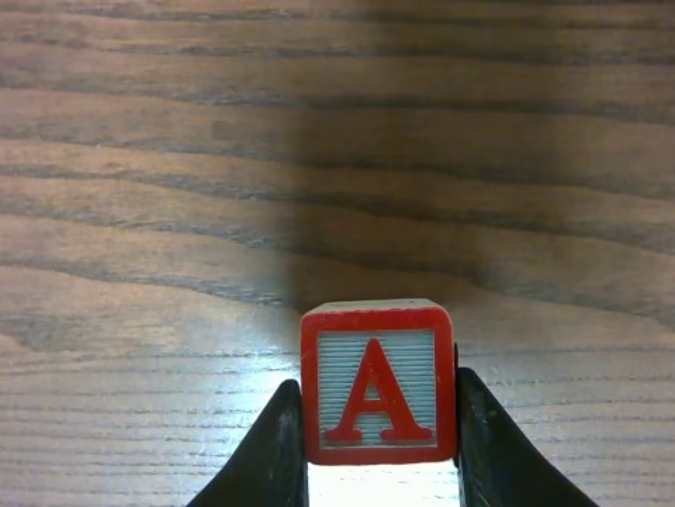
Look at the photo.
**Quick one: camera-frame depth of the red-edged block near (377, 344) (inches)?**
The camera is 3.5 inches from the red-edged block near (377, 344).

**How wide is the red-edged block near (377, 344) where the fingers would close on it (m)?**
Around 0.029 metres across.

